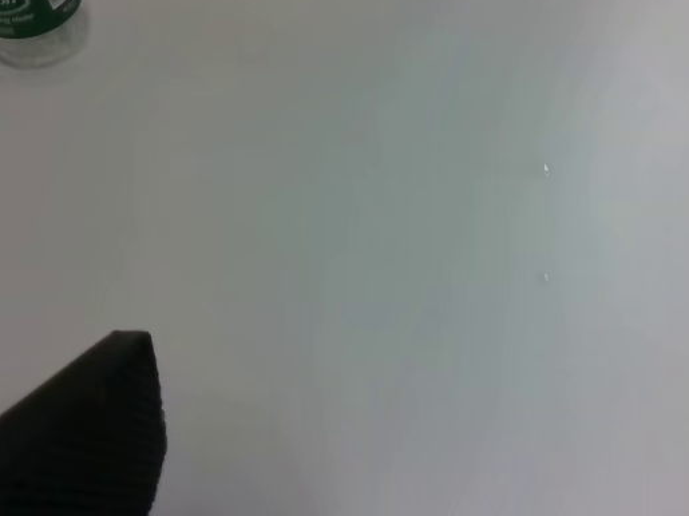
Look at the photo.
1. what's the in-plane offset to the bottle at pixel (42, 8) from the tool tip's line
Use metres. No need to be exact. Use signs: + is right and down.
(-0.21, 0.00)
2. How far is the bottle at pixel (42, 8) beyond where the jaws currently end, along the gripper axis? Use metres. No need to be exact.
0.34
